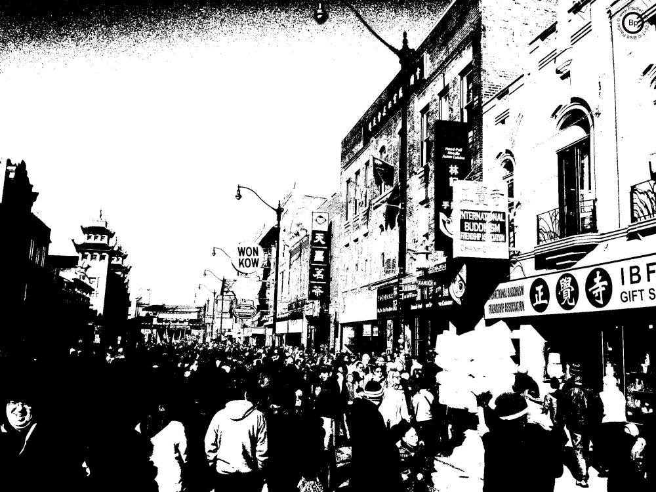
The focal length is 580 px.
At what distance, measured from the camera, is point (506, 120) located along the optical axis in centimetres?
1783

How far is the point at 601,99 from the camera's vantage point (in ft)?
45.1

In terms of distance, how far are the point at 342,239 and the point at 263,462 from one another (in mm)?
28511

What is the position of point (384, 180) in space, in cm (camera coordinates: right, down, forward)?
(262, -308, 2728)

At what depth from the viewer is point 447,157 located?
784 inches

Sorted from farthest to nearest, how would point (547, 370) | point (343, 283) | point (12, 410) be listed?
1. point (343, 283)
2. point (547, 370)
3. point (12, 410)

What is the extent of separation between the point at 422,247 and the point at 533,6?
924 centimetres

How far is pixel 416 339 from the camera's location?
23250mm

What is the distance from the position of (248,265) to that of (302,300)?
29.2 feet

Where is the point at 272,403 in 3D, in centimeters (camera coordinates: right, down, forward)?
(-77, 219, 809)

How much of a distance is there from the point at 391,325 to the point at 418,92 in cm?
1011

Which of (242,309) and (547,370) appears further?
(242,309)

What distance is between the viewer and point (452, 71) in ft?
69.6

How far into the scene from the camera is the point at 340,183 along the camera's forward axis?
115 ft

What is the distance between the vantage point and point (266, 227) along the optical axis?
62469 millimetres

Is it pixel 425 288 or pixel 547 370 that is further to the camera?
pixel 425 288

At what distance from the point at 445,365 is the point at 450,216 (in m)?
10.7

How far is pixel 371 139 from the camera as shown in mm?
29797

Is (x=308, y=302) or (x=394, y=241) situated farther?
(x=308, y=302)

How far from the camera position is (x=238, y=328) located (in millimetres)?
75500

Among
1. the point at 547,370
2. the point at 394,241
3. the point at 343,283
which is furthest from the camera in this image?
the point at 343,283

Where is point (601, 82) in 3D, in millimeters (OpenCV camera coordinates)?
(6461, -3861, 13766)

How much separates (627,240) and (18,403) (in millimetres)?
11896
